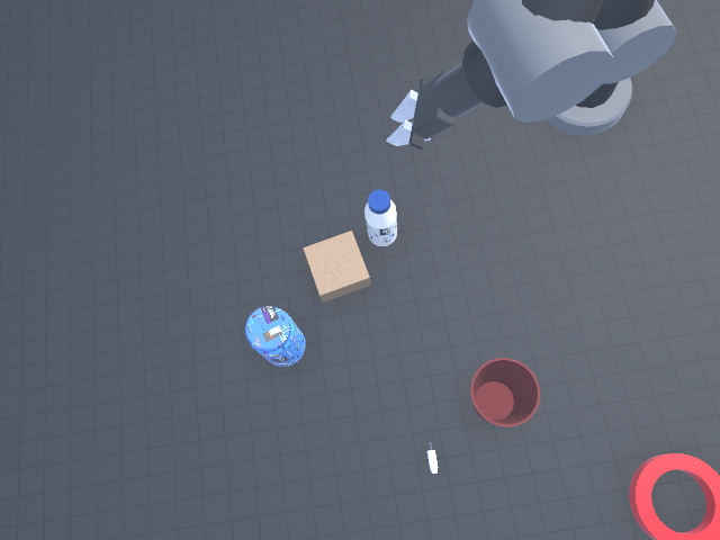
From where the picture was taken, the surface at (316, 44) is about 105 cm away.
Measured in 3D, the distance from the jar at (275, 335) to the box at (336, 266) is 16 cm.
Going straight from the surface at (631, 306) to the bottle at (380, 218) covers 37 cm.
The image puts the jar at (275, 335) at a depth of 78 cm.
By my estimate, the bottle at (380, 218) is 84 cm from the camera.
